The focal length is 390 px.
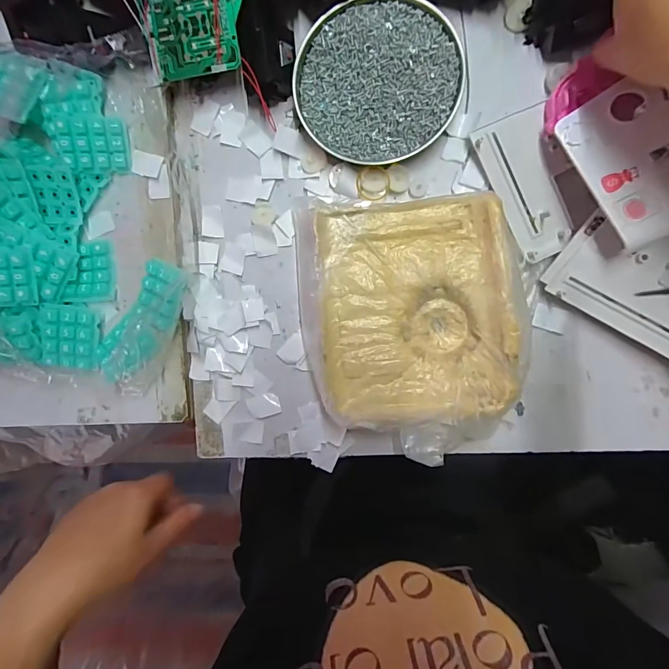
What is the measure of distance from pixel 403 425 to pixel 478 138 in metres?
0.240

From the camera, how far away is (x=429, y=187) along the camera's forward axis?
1.141ft

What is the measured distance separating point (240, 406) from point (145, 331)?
110mm

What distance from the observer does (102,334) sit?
0.353 metres

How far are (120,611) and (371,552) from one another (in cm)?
69.8

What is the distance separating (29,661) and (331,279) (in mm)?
332

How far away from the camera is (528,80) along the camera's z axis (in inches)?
13.02

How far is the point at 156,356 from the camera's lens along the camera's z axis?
1.145 feet

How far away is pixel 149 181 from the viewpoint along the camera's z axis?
13.50 inches

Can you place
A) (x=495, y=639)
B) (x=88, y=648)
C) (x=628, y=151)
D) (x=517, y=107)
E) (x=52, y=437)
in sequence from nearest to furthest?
(x=495, y=639), (x=628, y=151), (x=517, y=107), (x=52, y=437), (x=88, y=648)

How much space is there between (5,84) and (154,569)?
106.5cm

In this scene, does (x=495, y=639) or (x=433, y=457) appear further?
(x=433, y=457)

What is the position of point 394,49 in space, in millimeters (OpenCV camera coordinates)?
(48, -235, 316)

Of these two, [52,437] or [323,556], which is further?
[52,437]

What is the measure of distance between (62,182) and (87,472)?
974mm

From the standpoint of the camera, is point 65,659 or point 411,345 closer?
point 411,345

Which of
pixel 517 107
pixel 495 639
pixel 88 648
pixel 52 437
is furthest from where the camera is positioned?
pixel 88 648

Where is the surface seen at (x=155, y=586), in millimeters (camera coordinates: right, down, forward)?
(-451, 626, 986)

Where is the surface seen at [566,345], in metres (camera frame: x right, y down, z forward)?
(0.194, 0.008, 0.349)

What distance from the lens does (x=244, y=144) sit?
347 mm

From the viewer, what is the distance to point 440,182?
0.346m

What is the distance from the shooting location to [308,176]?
0.347m

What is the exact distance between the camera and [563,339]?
0.348 m
